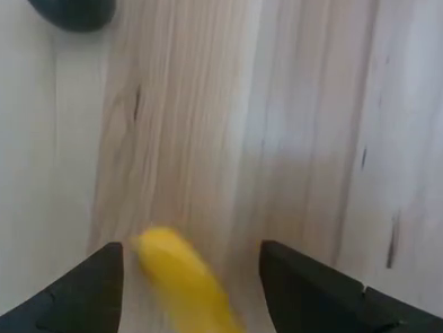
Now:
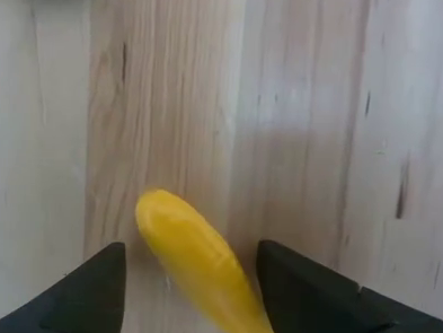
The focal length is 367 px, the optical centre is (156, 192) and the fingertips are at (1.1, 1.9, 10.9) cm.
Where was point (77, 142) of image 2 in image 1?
[86, 174]
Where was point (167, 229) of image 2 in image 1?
[165, 264]
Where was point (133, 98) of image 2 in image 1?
[143, 137]
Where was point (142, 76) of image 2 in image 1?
[153, 117]
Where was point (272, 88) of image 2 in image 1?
[275, 134]
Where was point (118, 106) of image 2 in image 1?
[129, 144]
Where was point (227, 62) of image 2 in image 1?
[234, 108]
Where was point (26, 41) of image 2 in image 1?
[45, 77]
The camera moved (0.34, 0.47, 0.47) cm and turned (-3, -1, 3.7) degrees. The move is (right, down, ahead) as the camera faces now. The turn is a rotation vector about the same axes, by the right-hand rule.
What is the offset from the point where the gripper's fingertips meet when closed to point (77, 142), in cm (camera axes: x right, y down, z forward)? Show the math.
In image 1: (86, 174)
Lens distortion: small
Corrected for the turn = (86, 174) rotated by (3, 1, -3.7) degrees = (91, 159)
Disparity in y = 159 - 142 = 17 px
Pixels from centre = 159 - 192 = -33 px
Depth = (focal length * move down - pixels from centre * move ahead) / disparity = (367 * 0.47 - (-33) * 0.47) / 17 = (172.49 - (-15.51)) / 17 = 188 / 17 = 11.1 cm
Right of the camera = (x - centre x) * depth / focal length = (77 - 156) * 11.1 / 367 = -2.4 cm
Down from the camera = (y - centre y) * depth / focal length = (142 - 192) * 11.1 / 367 = -1.5 cm
From the fingertips = (right, down, depth) - fingertips = (-2.4, -1.5, 11.1) - (1.1, 1.9, 10.9) = (-3.5, -3.4, 0.2) cm
If I closed now, would that point be between the fingertips? no
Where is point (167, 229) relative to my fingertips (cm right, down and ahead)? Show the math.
In image 1: (165, 264)
Lens distortion: small
Corrected for the turn = (165, 264) rotated by (3, 1, -3.7) degrees = (175, 243)
Disparity in y = 243 - 229 = 14 px
Pixels from centre = 243 - 192 = 51 px
Depth = (focal length * move down - pixels from centre * move ahead) / disparity = (367 * 0.47 - 51 * 0.47) / 14 = (172.49 - 23.97) / 14 = 148.52 / 14 = 10.6 cm
Right of the camera = (x - centre x) * depth / focal length = (167 - 156) * 10.6 / 367 = 0.3 cm
Down from the camera = (y - centre y) * depth / focal length = (229 - 192) * 10.6 / 367 = 1.1 cm
From the fingertips = (right, down, depth) - fingertips = (0.3, 1.1, 10.6) - (1.1, 1.9, 10.9) = (-0.8, -0.8, -0.3) cm
If I closed now, would that point be between the fingertips? yes
